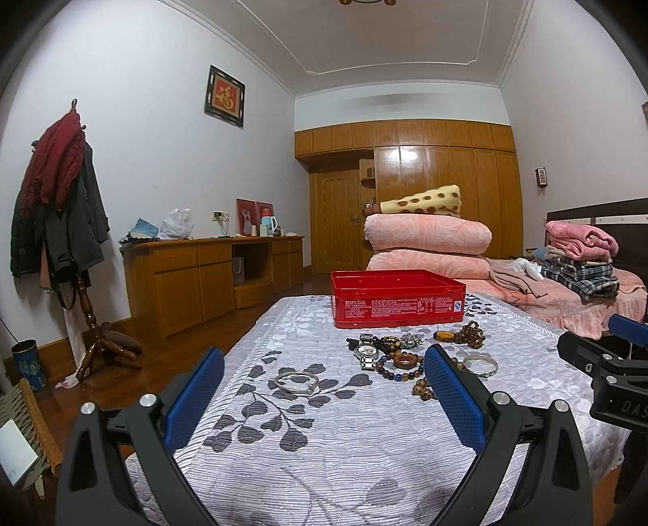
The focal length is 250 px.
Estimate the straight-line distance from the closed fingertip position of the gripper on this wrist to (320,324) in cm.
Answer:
30.6

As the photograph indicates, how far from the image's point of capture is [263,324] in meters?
0.431

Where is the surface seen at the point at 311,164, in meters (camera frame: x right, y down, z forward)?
(-0.231, -1.985, 4.125)

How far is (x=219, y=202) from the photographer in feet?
7.639

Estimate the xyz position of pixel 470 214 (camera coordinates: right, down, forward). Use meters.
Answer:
(2.085, -0.879, 3.035)

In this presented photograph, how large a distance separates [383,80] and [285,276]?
3496 mm

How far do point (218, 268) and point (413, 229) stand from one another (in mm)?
1412

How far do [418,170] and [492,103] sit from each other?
6.318ft

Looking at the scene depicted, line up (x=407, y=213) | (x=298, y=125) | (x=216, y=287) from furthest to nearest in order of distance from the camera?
1. (x=298, y=125)
2. (x=216, y=287)
3. (x=407, y=213)

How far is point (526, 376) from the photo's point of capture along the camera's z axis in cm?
19.8

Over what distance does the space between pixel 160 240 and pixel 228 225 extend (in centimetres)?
115.3

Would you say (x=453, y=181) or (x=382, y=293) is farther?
(x=453, y=181)

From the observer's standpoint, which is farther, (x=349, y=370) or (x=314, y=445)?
(x=349, y=370)

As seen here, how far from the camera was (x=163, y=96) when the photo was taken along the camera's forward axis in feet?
4.567

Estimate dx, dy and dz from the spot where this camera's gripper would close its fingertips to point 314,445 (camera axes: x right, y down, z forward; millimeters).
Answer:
(-7, 92, 24)

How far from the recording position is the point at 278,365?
285mm

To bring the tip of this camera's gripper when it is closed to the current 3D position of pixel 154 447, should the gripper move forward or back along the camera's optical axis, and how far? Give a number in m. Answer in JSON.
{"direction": "back", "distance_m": 0.089}

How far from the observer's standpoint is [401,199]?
120.6 centimetres

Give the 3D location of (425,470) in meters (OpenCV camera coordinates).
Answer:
(0.067, 0.130, 0.118)

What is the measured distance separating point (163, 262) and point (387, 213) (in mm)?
1348

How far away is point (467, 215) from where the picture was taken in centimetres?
305.2

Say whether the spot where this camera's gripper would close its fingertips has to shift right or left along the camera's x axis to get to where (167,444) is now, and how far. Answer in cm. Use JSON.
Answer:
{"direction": "left", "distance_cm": 4.6}

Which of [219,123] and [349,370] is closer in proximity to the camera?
[349,370]

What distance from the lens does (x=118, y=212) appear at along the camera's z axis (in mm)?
1280

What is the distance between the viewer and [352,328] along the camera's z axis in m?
0.407

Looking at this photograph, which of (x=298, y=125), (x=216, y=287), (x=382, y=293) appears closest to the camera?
(x=382, y=293)

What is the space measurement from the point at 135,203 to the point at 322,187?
3284 millimetres
